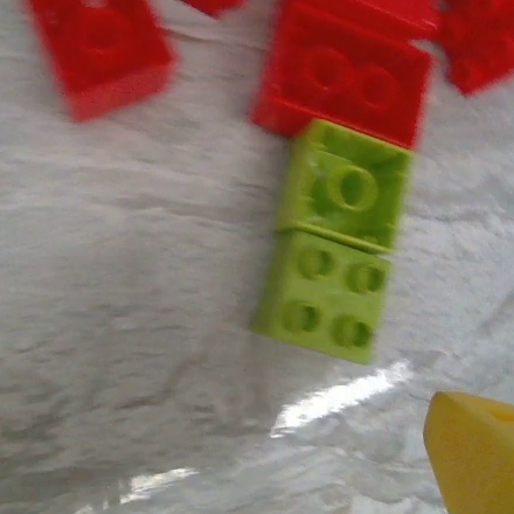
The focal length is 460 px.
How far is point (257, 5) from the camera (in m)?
0.154
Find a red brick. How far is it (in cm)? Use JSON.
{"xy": [345, 70], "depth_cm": 13.4}
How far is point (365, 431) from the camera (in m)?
0.149
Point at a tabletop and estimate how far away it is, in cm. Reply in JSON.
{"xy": [57, 258], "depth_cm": 13.5}
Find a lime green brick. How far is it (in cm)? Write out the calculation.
Location: (337, 247)
Opposite edges: (308, 347), (339, 243)
Apparent size = √((339 - 308)² + (347 - 243)²) = 109 px
True size ≈ 3.1 cm
Distance from the camera = focal length × true size / apparent size = 460 × 3.1 / 109 = 13.1 cm
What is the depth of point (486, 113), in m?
0.168
